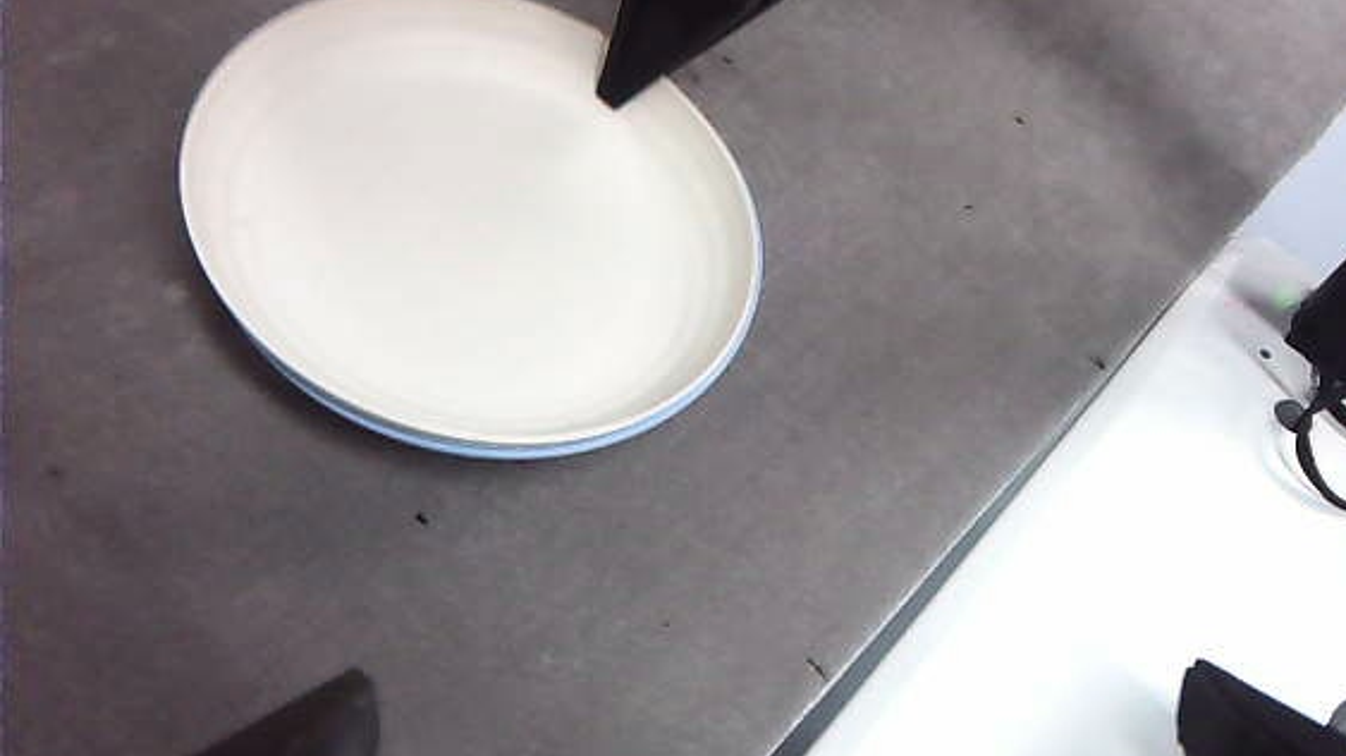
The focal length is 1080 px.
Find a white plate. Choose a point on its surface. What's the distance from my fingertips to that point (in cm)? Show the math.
Where the fingertips would meet: at (791, 695), depth ≈ 12.3 cm
White plate: at (491, 264), depth ≈ 44.7 cm
Forward = object depth − fingertip depth = 44.7 − 12.3 = 32.4 cm
Right of the fingertips ≈ -12.1 cm
Down from the fingertips ≈ -9.9 cm
Total distance = √(forward² + right² + down²) = √(32.4² + (-12.1)² + (-9.9)²) = 36.0 cm
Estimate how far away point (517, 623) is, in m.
0.390
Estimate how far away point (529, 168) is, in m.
0.476
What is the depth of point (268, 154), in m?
0.435
